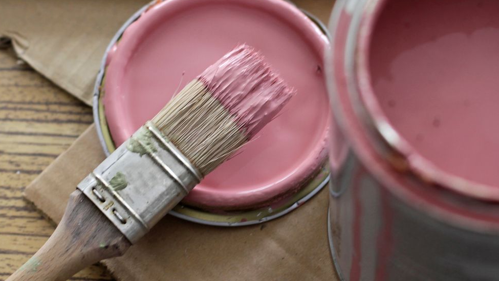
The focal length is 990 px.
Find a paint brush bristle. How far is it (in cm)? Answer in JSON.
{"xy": [224, 108], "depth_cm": 38.7}
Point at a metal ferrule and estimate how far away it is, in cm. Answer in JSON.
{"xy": [140, 181], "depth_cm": 38.2}
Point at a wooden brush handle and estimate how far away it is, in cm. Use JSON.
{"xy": [74, 243], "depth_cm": 38.2}
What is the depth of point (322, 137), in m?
0.418
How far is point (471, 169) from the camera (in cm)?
31.3
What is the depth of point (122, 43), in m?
0.430
